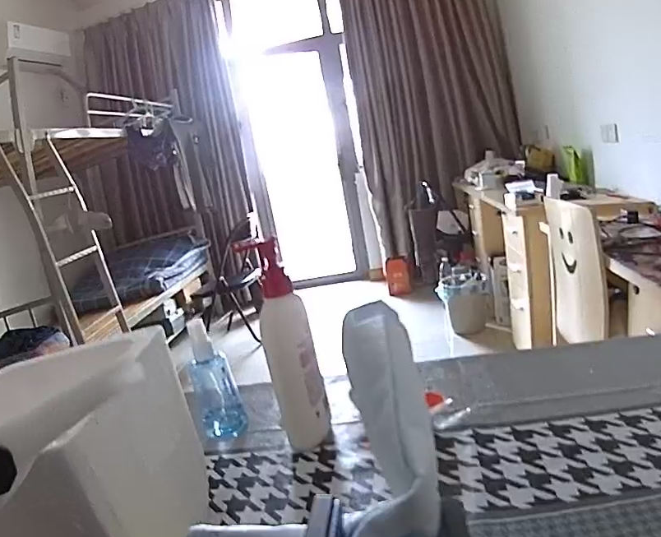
* **spatial distance the white spray bottle seen at (295,358) to the surface at (641,236) (metres):** 1.033
* **estimated 3D distance, the blue bottle seen at (217,391) to the blue face mask seen at (394,415) (metres):** 0.426
* **how much farther the white spray bottle seen at (295,358) is than the blue face mask seen at (394,415) (metres):** 0.323
* **the blue bottle seen at (217,391) camera range (metres):** 0.513
* **the houndstooth table seen at (632,481) distance from lens (metres):** 0.311
* **depth of the surface at (131,350) (metres):** 0.337
* **the surface at (608,43) depth value (metres):** 1.837
